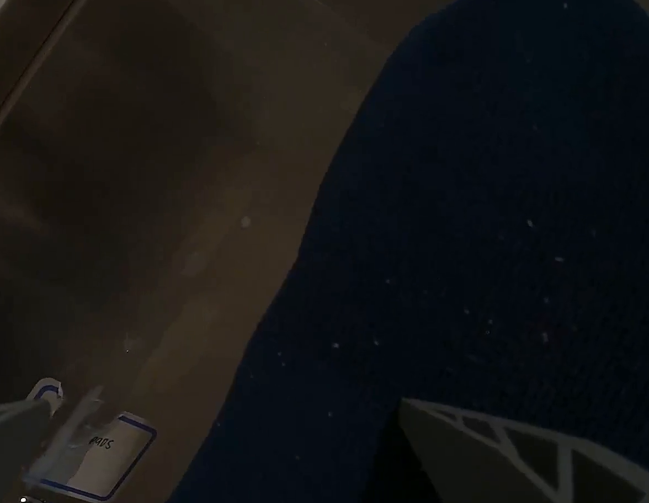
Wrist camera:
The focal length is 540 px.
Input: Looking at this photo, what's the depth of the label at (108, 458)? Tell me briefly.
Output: It's 27.7 centimeters away.
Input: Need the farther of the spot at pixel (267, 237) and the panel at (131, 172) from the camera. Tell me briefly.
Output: Farther: the spot at pixel (267, 237)
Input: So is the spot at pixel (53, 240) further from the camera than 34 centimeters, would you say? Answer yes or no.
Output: no
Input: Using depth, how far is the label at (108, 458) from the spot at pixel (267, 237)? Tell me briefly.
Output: Just about 15.3 centimeters.
